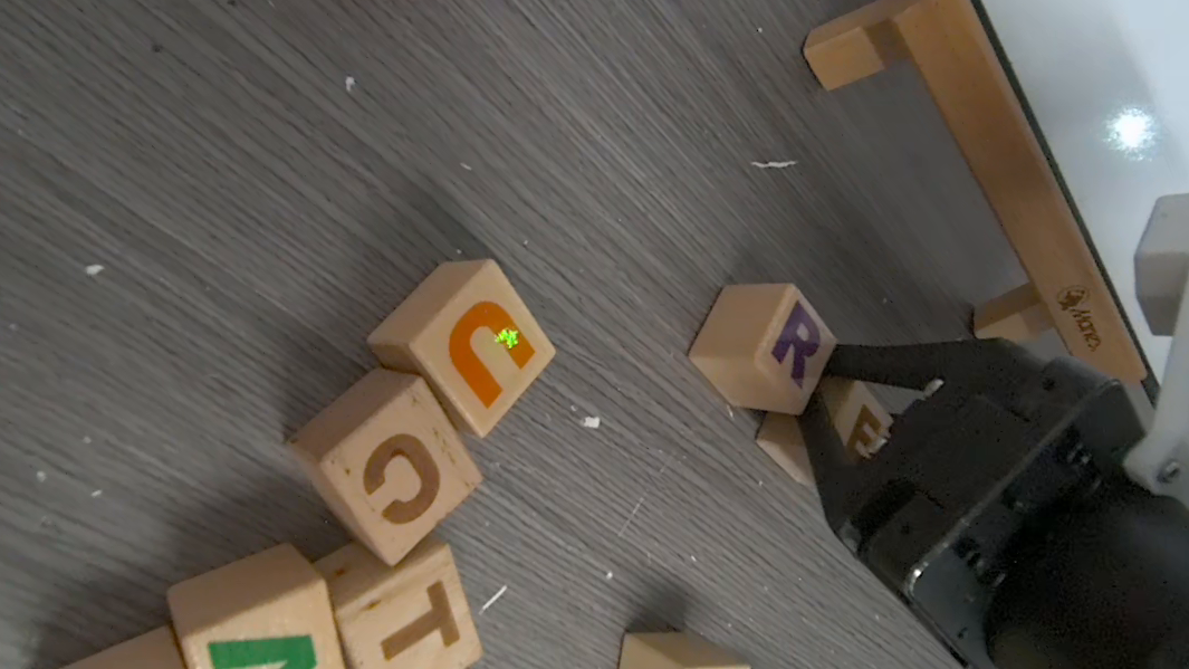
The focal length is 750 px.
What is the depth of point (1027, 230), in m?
0.272
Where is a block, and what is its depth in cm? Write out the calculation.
Pixel: (459, 334)
Endpoints: (430, 383), (514, 290)
Apparent size = √((514 − 430)² + (383 − 290)²) = 125 px
True size ≈ 2.9 cm
Distance from the camera = focal length × true size / apparent size = 750 × 2.9 / 125 = 17.4 cm
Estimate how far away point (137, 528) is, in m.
0.166
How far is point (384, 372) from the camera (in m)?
0.186
